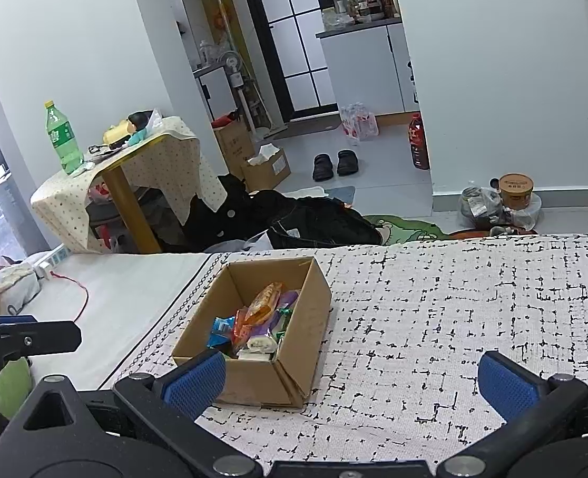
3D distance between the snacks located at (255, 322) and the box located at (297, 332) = 0.09m
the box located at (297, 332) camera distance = 0.47m
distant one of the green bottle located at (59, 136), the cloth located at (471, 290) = The green bottle
